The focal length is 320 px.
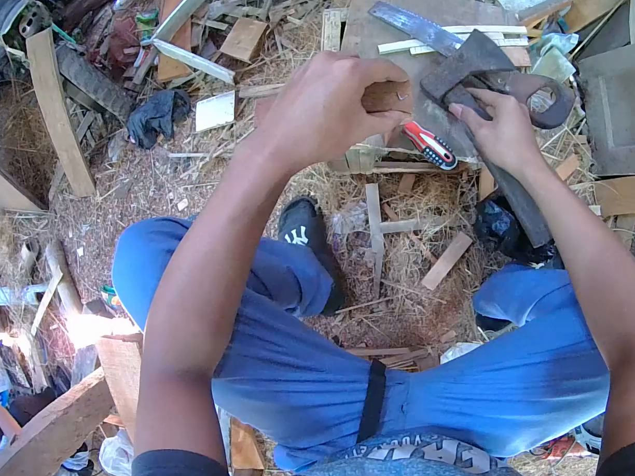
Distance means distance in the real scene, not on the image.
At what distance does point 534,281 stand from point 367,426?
371 millimetres

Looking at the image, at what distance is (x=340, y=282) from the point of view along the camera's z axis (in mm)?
735

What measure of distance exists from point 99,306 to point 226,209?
3.188 feet

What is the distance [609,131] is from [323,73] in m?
0.798

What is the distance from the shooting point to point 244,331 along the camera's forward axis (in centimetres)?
36.8

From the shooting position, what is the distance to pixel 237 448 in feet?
2.621

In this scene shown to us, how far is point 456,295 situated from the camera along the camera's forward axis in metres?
0.698

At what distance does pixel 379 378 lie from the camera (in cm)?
41.2

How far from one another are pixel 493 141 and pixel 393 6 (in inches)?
10.85

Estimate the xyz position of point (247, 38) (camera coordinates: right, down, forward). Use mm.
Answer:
(-212, -517, 713)

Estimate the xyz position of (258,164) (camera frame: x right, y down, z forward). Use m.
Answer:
(-0.046, -0.055, 0.239)

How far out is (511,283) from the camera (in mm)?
523

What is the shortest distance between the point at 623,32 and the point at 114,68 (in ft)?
5.136

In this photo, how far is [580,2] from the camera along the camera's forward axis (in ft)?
1.508

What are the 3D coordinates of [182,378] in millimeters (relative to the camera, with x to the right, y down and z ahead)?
(-131, 126, 258)

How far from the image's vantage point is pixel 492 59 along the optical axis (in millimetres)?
347

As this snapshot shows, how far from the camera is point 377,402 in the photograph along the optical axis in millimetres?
386
